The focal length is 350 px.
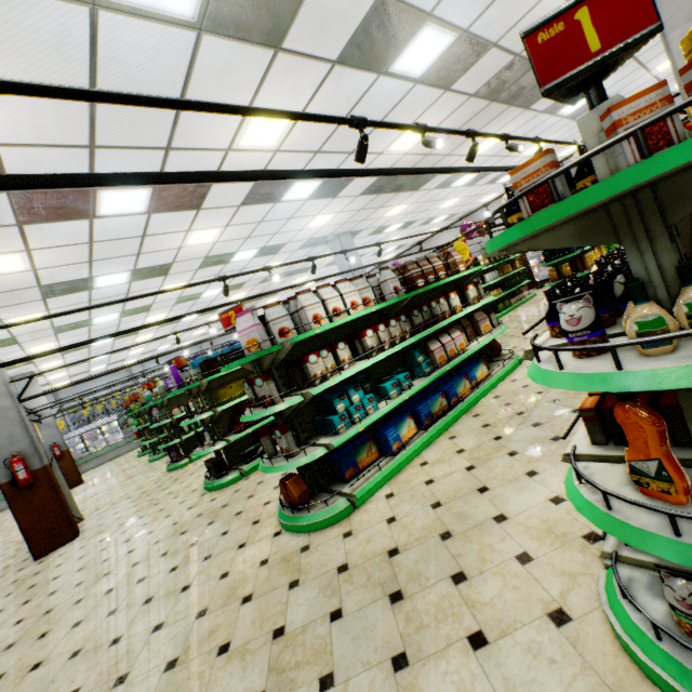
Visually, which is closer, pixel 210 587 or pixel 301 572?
pixel 301 572

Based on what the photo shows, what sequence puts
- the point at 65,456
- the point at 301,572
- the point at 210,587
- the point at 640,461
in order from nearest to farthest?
1. the point at 640,461
2. the point at 301,572
3. the point at 210,587
4. the point at 65,456

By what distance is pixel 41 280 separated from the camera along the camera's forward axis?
6945mm

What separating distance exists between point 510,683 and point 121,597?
13.5 ft

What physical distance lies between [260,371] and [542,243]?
3129 mm

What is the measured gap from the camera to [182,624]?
2.96 meters

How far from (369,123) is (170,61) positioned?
7.59ft

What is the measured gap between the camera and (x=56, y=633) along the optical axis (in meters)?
3.64

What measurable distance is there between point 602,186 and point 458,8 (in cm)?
515

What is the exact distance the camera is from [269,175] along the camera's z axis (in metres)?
2.23

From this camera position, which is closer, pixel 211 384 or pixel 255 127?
pixel 255 127

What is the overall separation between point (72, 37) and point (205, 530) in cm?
544

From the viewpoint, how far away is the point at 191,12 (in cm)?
316

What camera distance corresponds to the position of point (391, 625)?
7.04ft

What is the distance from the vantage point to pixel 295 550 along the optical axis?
132 inches

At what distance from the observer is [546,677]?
157 cm

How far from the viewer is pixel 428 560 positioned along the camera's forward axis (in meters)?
2.55

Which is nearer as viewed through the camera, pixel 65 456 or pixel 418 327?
pixel 418 327

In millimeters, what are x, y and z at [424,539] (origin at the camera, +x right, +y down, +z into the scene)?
(632, 1557, 2791)

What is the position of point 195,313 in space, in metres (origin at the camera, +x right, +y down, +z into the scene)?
(-2.35, -0.51, 5.38)

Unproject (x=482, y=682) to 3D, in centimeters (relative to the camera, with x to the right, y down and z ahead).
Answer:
(65, 161, 165)

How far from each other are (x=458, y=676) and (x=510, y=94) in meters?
9.28

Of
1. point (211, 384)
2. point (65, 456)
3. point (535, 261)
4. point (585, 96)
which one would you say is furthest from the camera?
point (535, 261)
